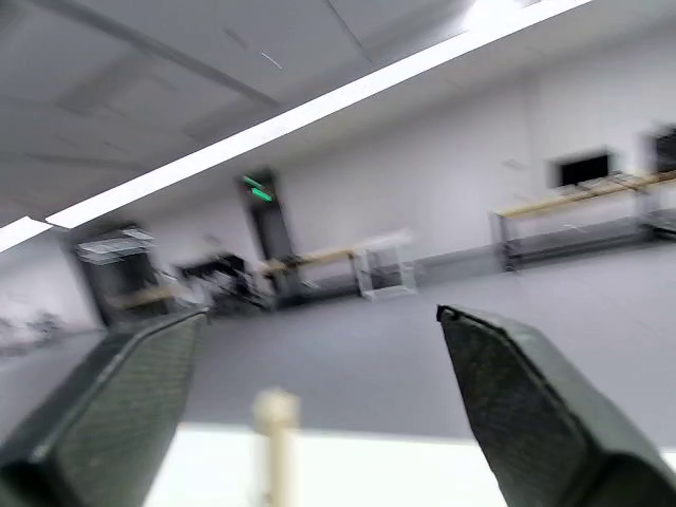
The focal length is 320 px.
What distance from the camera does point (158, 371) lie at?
72 mm

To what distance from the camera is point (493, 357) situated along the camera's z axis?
7.1cm

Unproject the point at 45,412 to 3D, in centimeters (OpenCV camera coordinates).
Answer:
(-4.8, 2.3, 5.3)

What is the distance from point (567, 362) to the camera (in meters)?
0.06

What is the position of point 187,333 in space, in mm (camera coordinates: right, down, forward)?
(-39, 15, 85)

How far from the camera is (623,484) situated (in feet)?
0.15

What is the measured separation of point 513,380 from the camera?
0.211 ft

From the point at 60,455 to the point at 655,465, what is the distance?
88mm

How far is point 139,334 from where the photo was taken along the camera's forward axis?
0.07 meters

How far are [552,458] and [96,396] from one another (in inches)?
3.16

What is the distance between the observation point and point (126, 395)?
62 mm

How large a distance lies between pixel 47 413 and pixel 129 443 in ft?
0.05

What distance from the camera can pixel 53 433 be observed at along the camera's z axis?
0.160 feet

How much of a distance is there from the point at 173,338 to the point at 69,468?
3.3cm

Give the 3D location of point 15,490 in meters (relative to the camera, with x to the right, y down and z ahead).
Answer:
(-0.047, 0.031, 0.045)

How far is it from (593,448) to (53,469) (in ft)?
0.27

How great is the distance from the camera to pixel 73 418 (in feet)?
0.17

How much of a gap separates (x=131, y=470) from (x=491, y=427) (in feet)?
0.24
